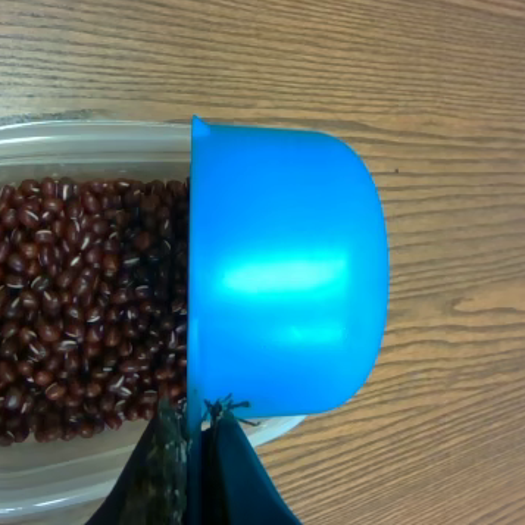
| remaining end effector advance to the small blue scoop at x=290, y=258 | 22 mm |
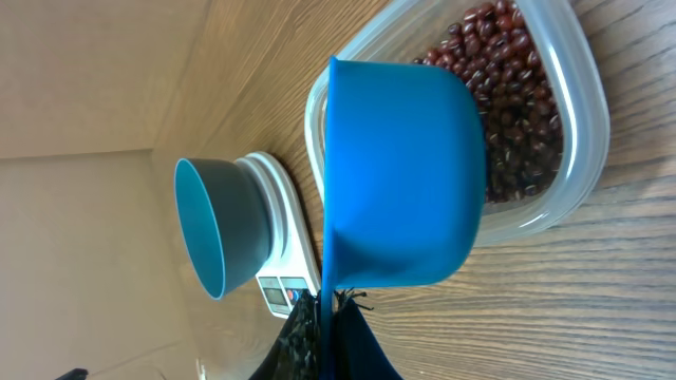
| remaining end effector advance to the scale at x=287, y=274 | 261 mm |
